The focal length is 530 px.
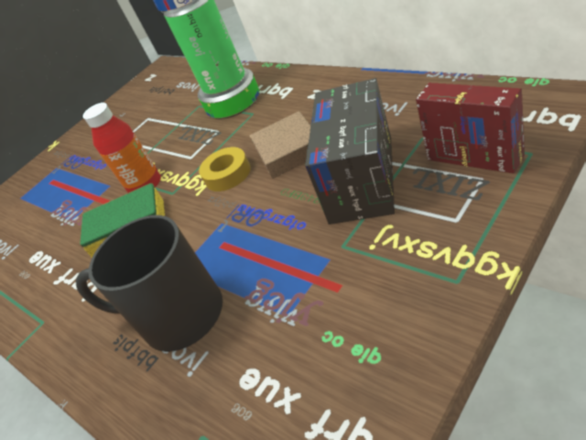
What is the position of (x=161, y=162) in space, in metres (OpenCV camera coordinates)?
(-0.179, -0.078, 0.723)

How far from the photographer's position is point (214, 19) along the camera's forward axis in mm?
673

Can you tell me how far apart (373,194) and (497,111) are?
0.423 ft

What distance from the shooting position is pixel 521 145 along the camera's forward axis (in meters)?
0.494

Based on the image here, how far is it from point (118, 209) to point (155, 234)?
0.152 metres

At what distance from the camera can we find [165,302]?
0.439 meters

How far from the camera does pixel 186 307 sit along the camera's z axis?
0.455 metres

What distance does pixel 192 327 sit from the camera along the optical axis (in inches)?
18.42

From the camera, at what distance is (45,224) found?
708 millimetres

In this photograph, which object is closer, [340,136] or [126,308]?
[126,308]

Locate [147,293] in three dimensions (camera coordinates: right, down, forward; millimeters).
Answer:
(-117, 59, 427)

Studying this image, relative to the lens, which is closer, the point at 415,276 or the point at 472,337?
the point at 472,337

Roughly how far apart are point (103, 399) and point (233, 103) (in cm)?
42.2

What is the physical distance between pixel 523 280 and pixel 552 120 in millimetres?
190

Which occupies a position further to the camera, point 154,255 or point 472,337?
point 154,255

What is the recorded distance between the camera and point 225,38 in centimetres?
69.5

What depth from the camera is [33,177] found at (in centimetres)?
81.8

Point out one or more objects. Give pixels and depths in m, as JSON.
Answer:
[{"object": "box", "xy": [351, 153], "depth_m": 0.469}, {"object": "can", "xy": [231, 99], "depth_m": 0.727}, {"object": "bottle", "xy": [121, 149], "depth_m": 0.636}]
